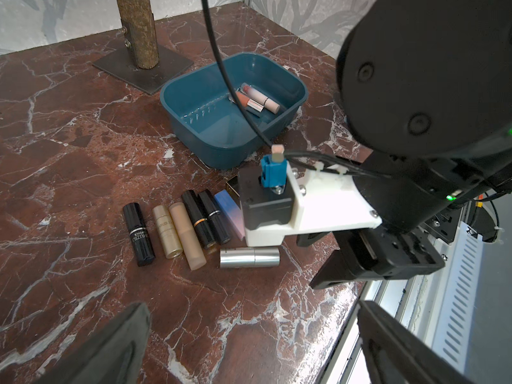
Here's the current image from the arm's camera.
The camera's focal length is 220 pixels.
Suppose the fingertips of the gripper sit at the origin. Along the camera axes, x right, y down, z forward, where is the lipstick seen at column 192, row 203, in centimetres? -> (-8.0, -3.4, 19.7)
